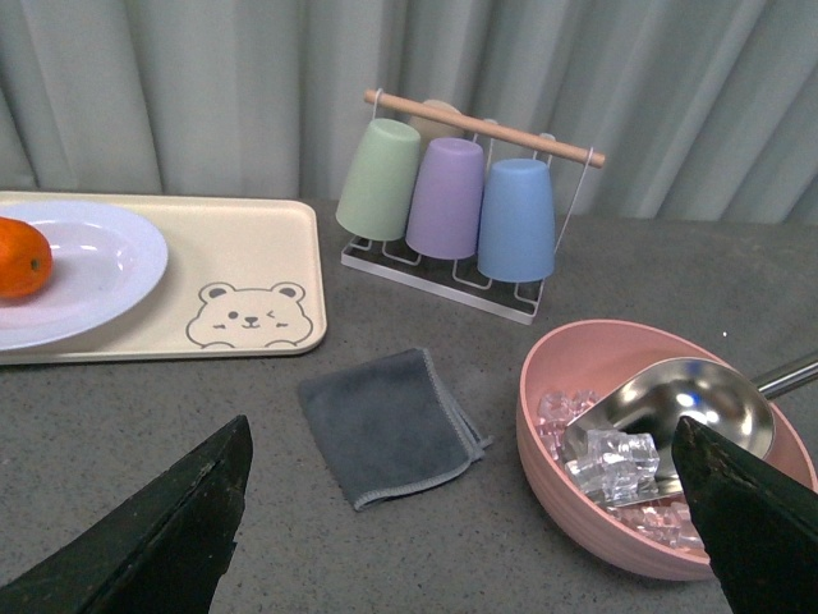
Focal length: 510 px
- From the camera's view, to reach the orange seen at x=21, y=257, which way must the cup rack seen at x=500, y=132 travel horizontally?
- left
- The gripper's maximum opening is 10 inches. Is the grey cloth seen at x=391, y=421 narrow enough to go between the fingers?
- yep
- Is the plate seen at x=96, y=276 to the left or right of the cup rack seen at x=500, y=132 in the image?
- left
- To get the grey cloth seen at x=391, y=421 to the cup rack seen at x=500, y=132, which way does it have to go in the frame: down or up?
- up
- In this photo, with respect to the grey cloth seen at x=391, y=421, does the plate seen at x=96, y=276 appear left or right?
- left
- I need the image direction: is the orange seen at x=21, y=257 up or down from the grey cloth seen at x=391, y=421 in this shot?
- up
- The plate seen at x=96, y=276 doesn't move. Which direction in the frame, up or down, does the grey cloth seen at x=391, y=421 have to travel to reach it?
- up
